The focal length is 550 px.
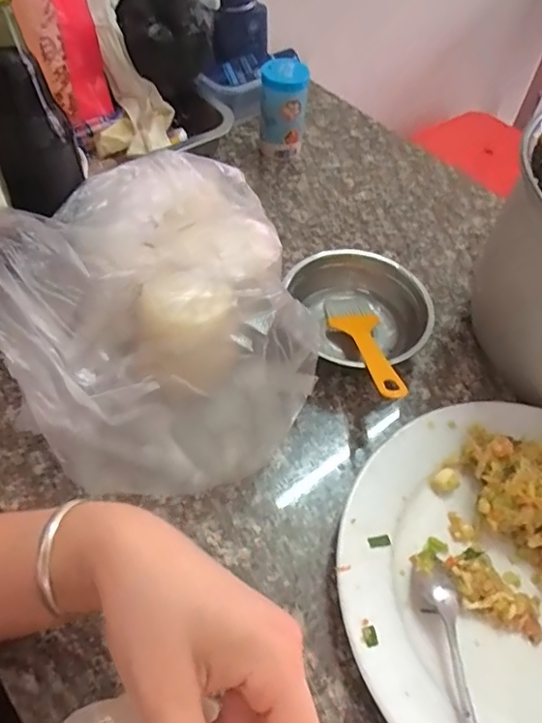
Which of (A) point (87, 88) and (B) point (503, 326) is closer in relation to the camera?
(B) point (503, 326)

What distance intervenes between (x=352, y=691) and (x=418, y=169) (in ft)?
1.687

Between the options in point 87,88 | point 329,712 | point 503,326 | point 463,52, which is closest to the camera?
point 329,712

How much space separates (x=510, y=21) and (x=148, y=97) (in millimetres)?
1084

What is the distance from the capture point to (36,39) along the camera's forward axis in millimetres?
442

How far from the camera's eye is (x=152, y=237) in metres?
0.383

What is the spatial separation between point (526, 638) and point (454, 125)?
1123mm

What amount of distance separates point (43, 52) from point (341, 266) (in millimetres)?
301

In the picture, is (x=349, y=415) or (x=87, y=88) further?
(x=87, y=88)

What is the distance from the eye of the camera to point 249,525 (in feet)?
1.200

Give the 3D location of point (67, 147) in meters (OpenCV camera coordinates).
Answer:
(-0.150, -0.157, 0.405)

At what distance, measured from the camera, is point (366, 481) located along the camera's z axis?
1.197ft

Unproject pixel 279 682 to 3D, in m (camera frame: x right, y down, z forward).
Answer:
(0.003, 0.118, 0.203)

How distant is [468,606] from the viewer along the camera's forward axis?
323 mm

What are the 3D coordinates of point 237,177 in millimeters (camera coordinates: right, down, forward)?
(-26, -143, 427)

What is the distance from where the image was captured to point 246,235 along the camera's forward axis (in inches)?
16.13

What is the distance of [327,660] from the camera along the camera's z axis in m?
0.322

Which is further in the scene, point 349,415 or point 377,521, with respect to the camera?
point 349,415

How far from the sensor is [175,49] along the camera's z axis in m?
0.522

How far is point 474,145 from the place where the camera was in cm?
119.5

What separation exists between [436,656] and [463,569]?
5.3 centimetres

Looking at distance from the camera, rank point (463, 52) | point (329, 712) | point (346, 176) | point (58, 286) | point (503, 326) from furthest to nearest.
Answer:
point (463, 52)
point (346, 176)
point (503, 326)
point (58, 286)
point (329, 712)

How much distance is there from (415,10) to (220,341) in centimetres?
80.1
